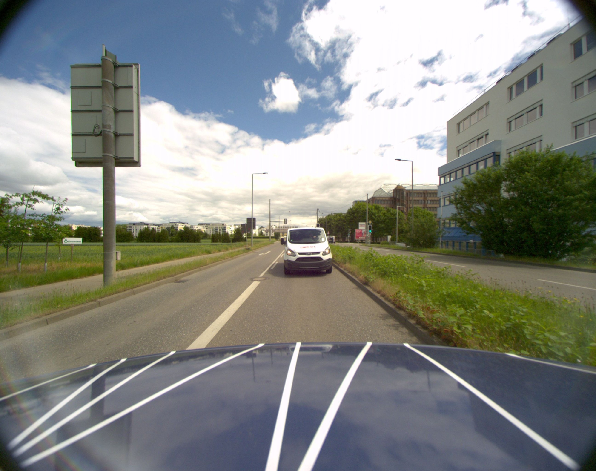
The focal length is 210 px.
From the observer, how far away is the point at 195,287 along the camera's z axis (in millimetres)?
7363

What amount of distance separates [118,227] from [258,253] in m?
68.8

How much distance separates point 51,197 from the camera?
14.0 m

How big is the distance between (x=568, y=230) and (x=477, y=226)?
3.77 m

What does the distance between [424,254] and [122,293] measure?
64.5 feet

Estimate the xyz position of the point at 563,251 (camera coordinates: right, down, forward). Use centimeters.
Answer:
(1346, 68, 1066)

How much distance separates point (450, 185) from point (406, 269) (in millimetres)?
34680

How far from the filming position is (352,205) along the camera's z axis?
241 feet

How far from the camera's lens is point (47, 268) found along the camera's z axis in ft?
43.7

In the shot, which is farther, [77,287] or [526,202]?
[526,202]

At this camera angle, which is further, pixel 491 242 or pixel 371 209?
pixel 371 209

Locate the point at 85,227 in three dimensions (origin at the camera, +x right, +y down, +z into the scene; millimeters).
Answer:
(-67234, -3325, 65776)

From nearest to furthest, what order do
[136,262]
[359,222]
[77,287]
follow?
[77,287]
[136,262]
[359,222]

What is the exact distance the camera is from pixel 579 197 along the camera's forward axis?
9.07m

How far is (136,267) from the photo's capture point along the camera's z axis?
15.9 m

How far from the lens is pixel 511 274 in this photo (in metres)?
8.70

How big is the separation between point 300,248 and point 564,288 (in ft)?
27.7

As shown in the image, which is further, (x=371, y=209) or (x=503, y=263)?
(x=371, y=209)

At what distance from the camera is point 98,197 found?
6566 mm

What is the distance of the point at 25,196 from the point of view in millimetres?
13102

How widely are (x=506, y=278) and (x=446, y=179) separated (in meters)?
33.0

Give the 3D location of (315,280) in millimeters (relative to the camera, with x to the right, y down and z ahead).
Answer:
(635, 1614, 7999)

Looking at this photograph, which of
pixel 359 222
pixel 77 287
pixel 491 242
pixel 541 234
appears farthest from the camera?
pixel 359 222
